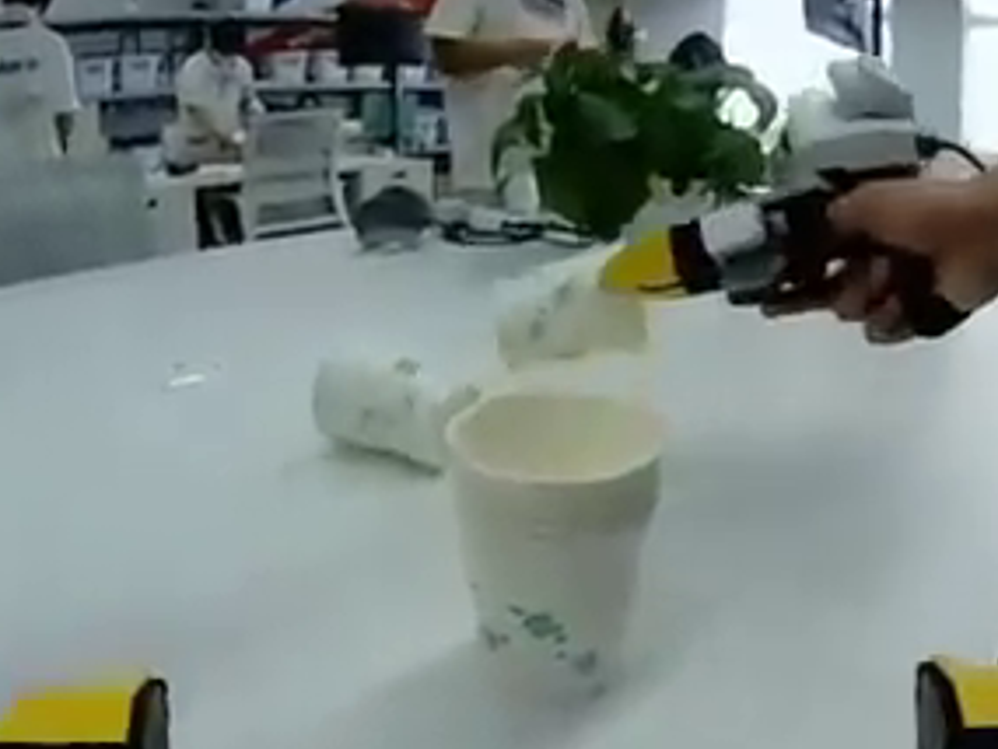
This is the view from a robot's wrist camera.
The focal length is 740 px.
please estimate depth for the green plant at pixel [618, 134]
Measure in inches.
32.6

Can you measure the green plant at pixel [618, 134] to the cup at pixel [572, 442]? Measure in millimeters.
620

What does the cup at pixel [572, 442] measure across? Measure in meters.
0.060

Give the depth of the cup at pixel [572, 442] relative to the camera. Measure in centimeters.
27.3

